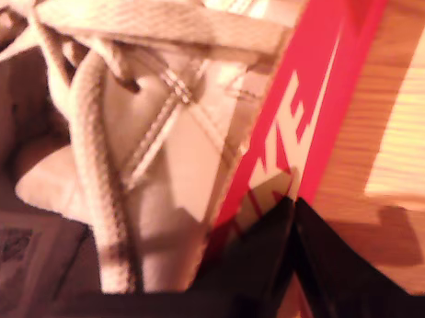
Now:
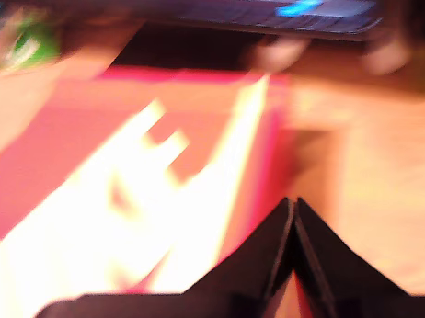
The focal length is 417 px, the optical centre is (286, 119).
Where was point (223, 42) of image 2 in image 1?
out of view
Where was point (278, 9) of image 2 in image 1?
out of view
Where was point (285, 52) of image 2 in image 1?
out of view
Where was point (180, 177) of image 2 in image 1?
out of view
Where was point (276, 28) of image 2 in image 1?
out of view
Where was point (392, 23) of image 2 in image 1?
out of view
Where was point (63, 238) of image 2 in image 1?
out of view
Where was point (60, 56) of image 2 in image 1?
out of view
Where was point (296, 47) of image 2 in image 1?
out of view
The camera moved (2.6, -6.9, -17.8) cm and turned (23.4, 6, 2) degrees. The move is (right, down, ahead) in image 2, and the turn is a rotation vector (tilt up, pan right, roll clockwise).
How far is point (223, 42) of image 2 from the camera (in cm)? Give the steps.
Match in image 1: out of view, so can't triangulate
Depth by eye: about 55.7 cm
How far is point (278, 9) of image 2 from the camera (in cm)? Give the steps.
Match in image 1: out of view, so can't triangulate
Depth by eye: about 36.1 cm
